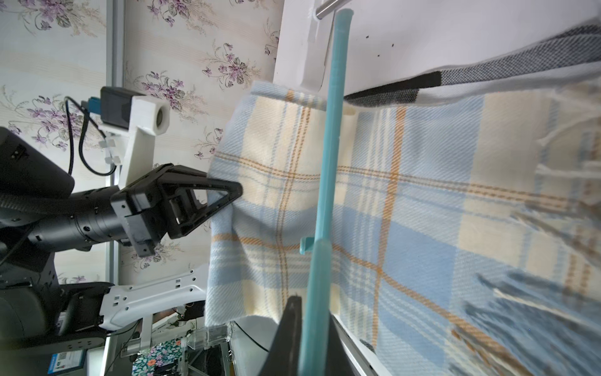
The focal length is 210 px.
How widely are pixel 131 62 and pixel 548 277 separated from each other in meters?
0.796

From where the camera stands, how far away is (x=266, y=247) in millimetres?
251

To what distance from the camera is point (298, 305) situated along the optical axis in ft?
0.284

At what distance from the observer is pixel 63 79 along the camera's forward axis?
19.29 inches

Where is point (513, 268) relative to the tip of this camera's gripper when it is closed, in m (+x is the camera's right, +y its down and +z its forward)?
(0.139, 0.000, 0.044)

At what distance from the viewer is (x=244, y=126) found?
0.230 m

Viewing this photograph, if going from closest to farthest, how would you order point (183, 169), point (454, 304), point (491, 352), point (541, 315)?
point (541, 315) → point (491, 352) → point (454, 304) → point (183, 169)

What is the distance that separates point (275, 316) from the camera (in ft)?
0.806

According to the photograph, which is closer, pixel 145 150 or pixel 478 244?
pixel 478 244

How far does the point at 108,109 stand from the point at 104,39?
0.509m

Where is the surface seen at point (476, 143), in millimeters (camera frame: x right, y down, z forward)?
(133, -30, 161)

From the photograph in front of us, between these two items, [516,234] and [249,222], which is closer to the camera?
[516,234]

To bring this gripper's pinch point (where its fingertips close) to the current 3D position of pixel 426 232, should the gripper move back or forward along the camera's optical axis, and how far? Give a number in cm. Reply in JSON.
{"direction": "forward", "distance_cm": 9.3}

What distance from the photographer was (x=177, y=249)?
707mm

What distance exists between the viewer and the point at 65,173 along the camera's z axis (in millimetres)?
207

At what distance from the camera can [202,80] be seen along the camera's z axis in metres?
0.619

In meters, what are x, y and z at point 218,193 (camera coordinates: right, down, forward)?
(-0.097, 0.008, 0.244)

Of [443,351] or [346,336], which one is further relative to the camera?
[346,336]

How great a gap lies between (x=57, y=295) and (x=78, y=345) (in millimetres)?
84

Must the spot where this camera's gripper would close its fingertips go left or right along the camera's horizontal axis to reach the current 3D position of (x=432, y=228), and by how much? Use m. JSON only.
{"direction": "right", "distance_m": 0.113}

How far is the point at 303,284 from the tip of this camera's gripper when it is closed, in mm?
170

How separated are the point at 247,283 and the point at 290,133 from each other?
171 millimetres

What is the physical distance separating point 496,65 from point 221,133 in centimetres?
66.1

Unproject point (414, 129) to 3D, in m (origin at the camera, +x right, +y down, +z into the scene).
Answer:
(0.110, -0.052, 0.206)

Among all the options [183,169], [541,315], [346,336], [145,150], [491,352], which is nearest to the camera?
[541,315]

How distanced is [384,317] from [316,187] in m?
0.148

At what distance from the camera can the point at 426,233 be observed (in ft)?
0.619
